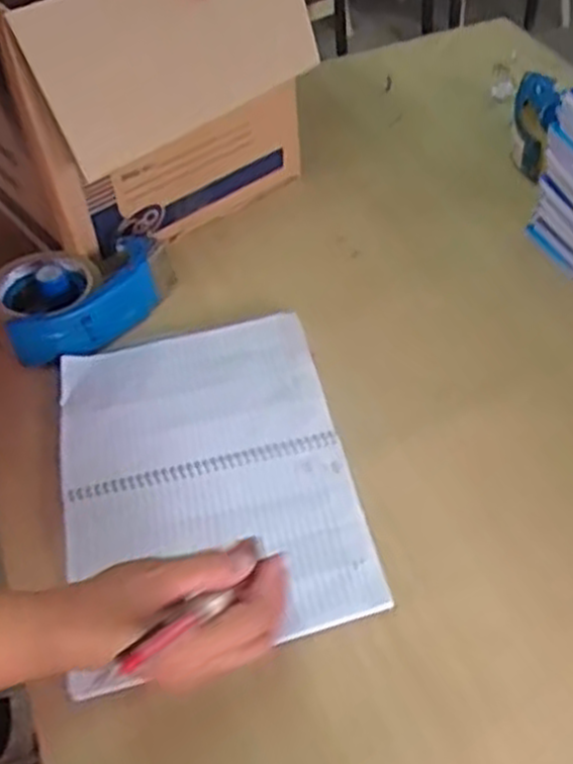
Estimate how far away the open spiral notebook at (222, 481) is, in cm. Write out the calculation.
Endpoints: (65, 568), (384, 571)
True size ≈ 25.1 cm
Size in pixels = √((384 − 65)² + (571 − 568)²) = 319 px
Focal length ≈ 800 px
Depth = focal length × true size / size in pixels = 800 × 25.1 / 319 = 62.9 cm
